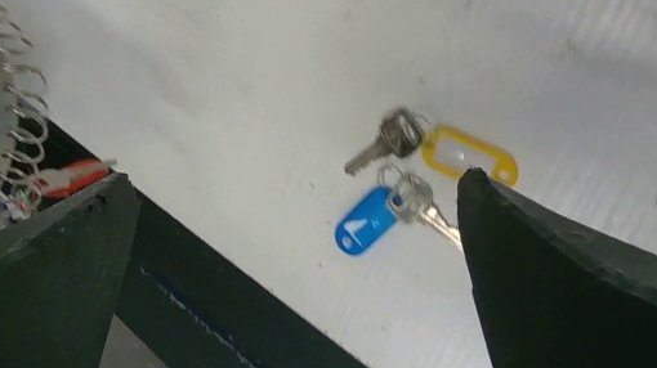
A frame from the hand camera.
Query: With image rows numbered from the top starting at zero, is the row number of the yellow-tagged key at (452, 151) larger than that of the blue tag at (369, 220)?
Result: no
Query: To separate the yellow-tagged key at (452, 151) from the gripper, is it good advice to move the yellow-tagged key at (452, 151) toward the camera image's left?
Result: no
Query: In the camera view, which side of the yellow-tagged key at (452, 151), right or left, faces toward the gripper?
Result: left
